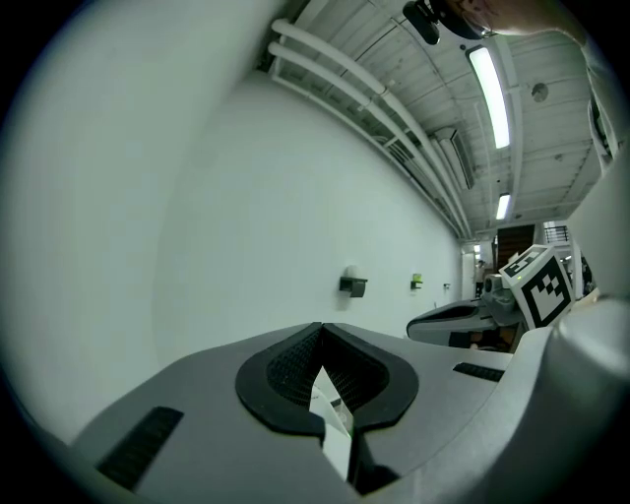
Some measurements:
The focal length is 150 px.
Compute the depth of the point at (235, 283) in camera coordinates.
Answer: 0.660 metres or so.
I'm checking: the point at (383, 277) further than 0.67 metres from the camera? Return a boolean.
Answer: True
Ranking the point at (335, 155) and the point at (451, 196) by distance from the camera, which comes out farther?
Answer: The point at (451, 196) is the more distant one.
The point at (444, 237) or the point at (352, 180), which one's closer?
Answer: Closer: the point at (352, 180)
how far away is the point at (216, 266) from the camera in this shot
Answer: Roughly 0.616 metres from the viewpoint.
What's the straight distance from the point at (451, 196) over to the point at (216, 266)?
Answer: That's roughly 3.299 metres.
